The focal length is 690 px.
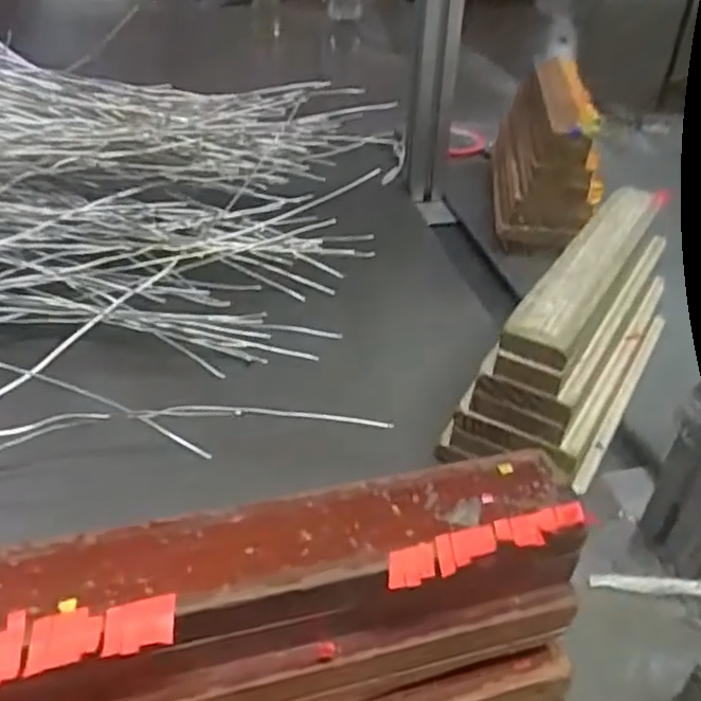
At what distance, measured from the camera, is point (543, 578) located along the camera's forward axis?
262 millimetres

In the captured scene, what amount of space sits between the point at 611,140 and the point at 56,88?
717 mm

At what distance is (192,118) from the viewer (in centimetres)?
61.5

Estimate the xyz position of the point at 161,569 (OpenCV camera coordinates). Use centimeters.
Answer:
(-6.3, 7.2, 22.7)

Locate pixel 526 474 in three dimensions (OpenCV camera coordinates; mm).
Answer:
(68, 48, 265)

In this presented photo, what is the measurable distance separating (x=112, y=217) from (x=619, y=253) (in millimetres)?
394

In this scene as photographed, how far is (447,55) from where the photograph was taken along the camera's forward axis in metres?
0.70

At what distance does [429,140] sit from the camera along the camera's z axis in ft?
2.55

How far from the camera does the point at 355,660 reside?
244mm

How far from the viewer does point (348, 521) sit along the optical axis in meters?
0.24

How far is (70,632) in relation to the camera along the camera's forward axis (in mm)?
208

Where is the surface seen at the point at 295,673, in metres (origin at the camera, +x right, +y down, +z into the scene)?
(-0.019, 0.112, 0.238)

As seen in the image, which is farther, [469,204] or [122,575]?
[469,204]

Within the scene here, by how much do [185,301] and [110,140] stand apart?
0.16 metres

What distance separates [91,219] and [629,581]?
47.4 centimetres

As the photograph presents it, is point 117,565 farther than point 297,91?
No

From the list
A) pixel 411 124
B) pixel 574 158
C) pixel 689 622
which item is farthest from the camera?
pixel 411 124

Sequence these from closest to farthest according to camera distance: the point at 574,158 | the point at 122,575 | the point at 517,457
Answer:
the point at 122,575 < the point at 517,457 < the point at 574,158

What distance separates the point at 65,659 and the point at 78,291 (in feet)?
1.19

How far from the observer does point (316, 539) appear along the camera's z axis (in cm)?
23.8

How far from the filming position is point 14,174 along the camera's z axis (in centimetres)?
54.7

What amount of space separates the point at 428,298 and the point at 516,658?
0.38m

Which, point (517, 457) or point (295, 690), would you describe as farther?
point (517, 457)
